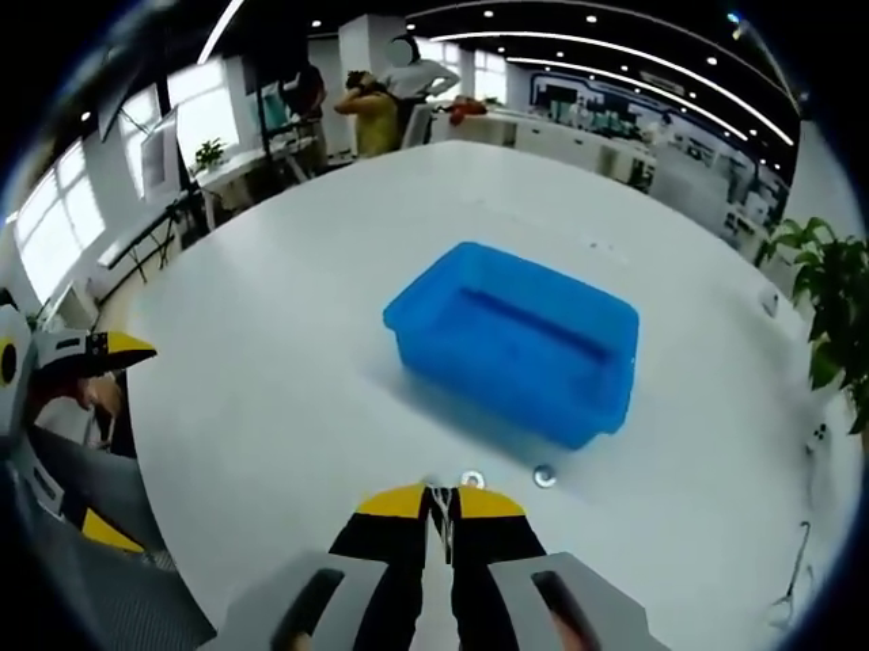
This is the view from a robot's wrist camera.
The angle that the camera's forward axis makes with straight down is 44 deg.
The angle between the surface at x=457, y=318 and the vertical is 86 deg.
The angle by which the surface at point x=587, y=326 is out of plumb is 10 deg.
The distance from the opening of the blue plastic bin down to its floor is 4.9 centimetres.
